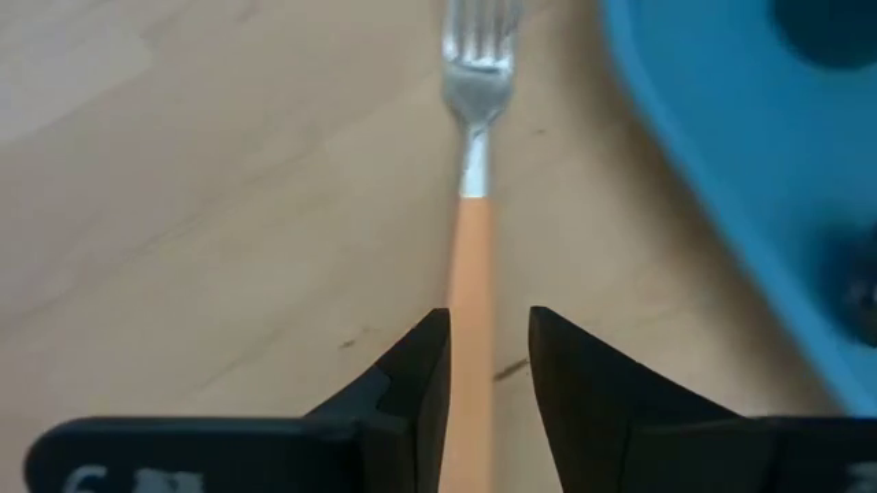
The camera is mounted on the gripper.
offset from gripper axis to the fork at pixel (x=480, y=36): right by 0.3 centimetres, up by 7.3 centimetres
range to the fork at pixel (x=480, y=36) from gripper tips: 10.4 centimetres
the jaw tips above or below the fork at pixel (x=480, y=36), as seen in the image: below
